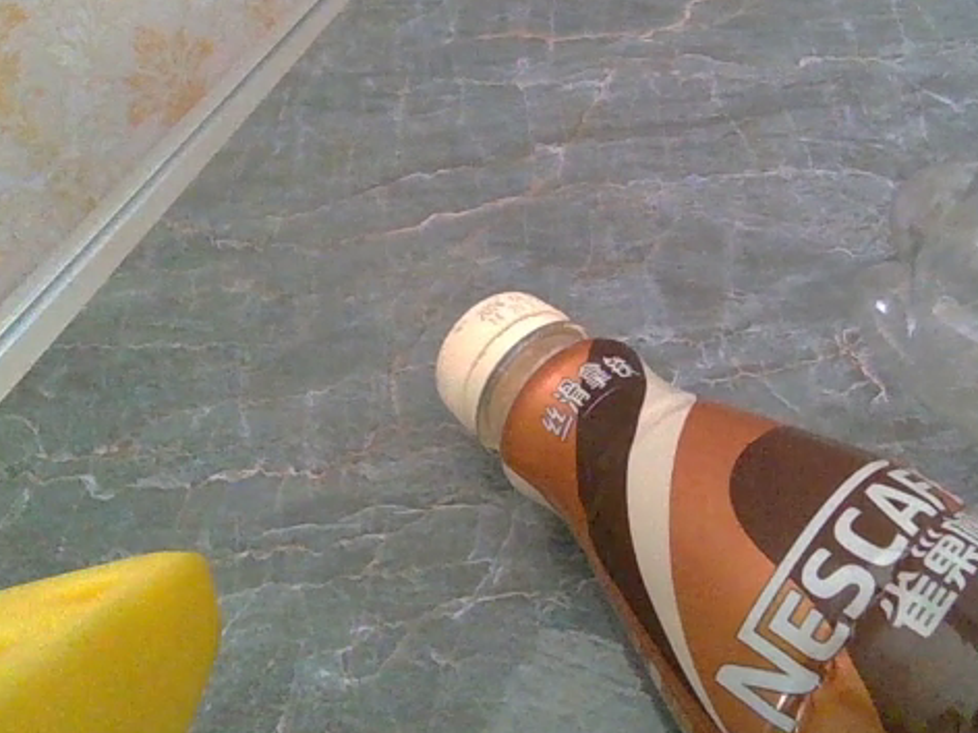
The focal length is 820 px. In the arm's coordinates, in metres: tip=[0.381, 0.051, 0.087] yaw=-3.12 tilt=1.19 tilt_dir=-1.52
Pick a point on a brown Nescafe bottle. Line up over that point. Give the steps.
Brown Nescafe bottle: at (778, 562)
Going straight down, the gripper lands at: (637, 677)
Gap right in the image ≈ 0.021 m
Gap up in the image ≈ 0.009 m
Image right, in the arm's axes = (cos(yaw), sin(yaw)) = (cos(-3.12), sin(-3.12)) = (-1.000, -0.022)
Image up, in the arm's axes = (-sin(yaw), cos(yaw)) = (0.022, -1.000)
Move = gap right × image right + gap up × image up = 0.021 × (-1.000, -0.022) + 0.009 × (0.022, -1.000) = (-0.021, -0.009) m
Goal = tip + move = (0.381, 0.051) + (-0.021, -0.009) = (0.360, 0.042) m
Length of the move = √((-0.021)² + (-0.009)²) = 0.023 m
Lined up to begin with (within 0.02 m)? 0.023 ≥ 0.02, so no
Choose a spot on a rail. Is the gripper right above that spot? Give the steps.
Rail: at (177, 168)
Going straight down, the gripper lands at: (637, 677)
Gap right in the image ≈ -0.161 m
Gap up in the image ≈ 0.182 m
Image right, in the arm's axes = (cos(yaw), sin(yaw)) = (cos(-3.12), sin(-3.12)) = (-1.000, -0.022)
Image up, in the arm's axes = (-sin(yaw), cos(yaw)) = (0.022, -1.000)
Move = gap right × image right + gap up × image up = -0.161 × (-1.000, -0.022) + 0.182 × (0.022, -1.000) = (0.165, -0.178) m
Goal = tip + move = (0.381, 0.051) + (0.165, -0.178) = (0.546, -0.127) m
Length of the move = √(0.165² + (-0.178)²) = 0.243 m
Lined up (within 0.02 m)? 0.243 ≥ 0.02, so no
